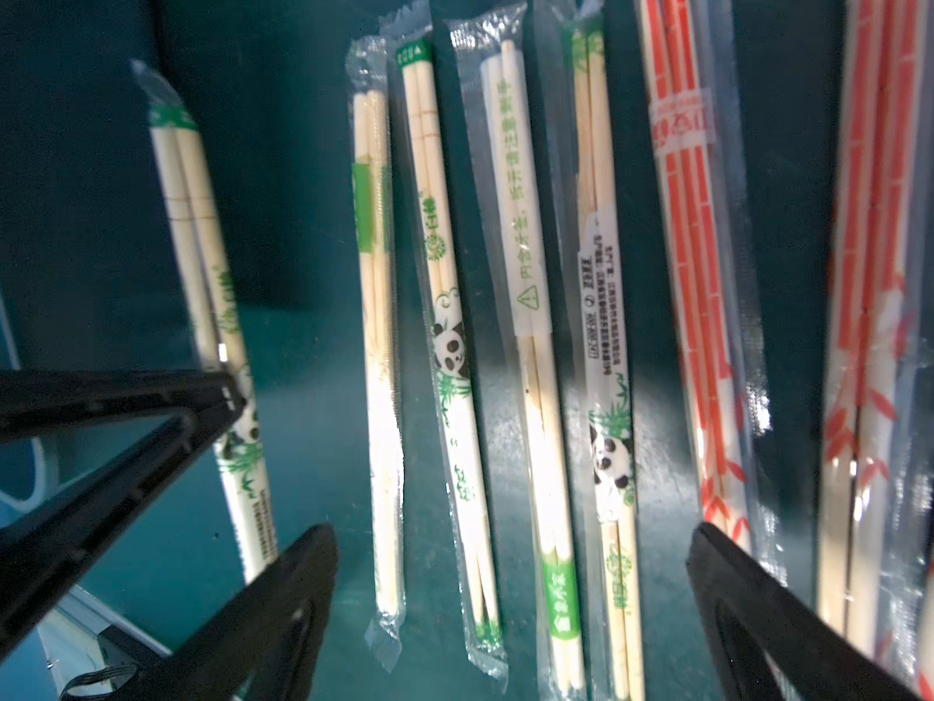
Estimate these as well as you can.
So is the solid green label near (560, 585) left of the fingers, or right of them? Should be right.
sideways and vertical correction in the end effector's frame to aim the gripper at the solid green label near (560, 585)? Go 1.9 cm right and 4.6 cm down.
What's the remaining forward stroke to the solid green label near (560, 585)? Still 2.4 cm.
